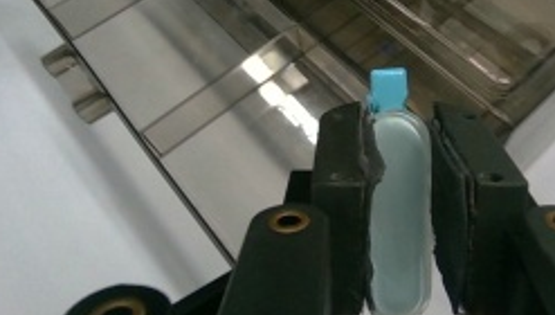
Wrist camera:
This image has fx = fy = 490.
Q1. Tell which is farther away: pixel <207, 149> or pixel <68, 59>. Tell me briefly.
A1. Pixel <207, 149> is farther.

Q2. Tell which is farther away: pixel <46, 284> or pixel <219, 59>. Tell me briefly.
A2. Pixel <219, 59> is farther.

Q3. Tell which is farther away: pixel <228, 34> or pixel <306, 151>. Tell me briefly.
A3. Pixel <228, 34> is farther.

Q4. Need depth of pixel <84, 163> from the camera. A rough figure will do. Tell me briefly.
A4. It's about 10 inches away.

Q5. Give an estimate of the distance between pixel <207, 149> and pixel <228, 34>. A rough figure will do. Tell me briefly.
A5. That's roughly 3 inches.

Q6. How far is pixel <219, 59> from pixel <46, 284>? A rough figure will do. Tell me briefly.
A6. Estimated: 5 inches.

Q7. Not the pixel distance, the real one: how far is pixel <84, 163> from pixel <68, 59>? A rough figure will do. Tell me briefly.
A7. 4 inches or so.

